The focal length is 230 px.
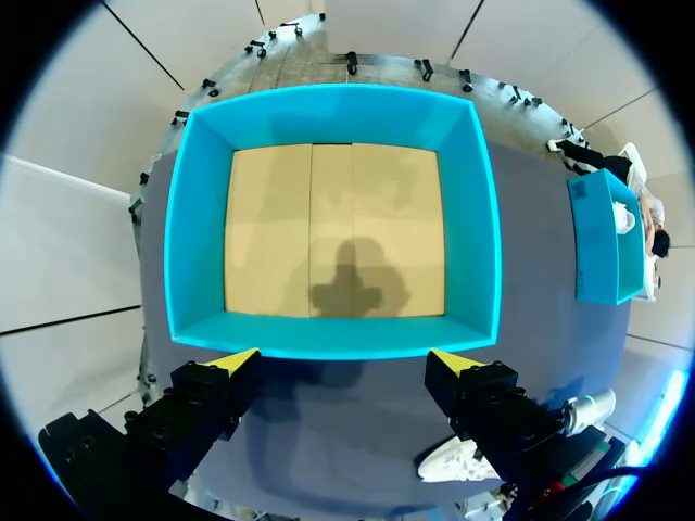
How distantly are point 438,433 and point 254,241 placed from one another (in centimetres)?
50.3

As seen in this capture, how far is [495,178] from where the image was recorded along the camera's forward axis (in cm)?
34.7

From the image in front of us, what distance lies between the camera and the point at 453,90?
109.9cm

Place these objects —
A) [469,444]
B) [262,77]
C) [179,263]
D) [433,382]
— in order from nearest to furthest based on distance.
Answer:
[433,382]
[179,263]
[469,444]
[262,77]

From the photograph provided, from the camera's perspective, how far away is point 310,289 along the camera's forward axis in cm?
34.2

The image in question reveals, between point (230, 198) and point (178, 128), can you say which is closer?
point (230, 198)

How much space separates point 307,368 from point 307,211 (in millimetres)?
251

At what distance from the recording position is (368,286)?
342mm

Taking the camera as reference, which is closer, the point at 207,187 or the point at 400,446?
the point at 207,187

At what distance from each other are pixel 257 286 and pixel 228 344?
5.70 inches

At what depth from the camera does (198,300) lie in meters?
0.27

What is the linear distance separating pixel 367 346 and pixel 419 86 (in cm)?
160.2

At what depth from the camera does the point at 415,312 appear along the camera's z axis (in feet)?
1.12

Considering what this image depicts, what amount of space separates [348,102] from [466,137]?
158mm

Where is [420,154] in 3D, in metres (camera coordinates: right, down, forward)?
(0.127, -0.188, 0.341)

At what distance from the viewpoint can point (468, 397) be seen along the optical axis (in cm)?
6.2

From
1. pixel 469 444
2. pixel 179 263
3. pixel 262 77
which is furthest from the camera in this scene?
pixel 262 77

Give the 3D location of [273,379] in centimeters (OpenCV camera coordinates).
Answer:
(-12.4, 19.4, 34.5)

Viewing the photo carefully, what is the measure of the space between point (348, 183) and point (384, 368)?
0.987 feet

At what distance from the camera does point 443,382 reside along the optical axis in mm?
84

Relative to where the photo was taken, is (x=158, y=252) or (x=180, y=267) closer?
(x=180, y=267)

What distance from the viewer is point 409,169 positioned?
341 millimetres

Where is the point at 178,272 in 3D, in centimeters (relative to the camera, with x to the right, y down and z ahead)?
(-20.1, 0.8, 22.4)
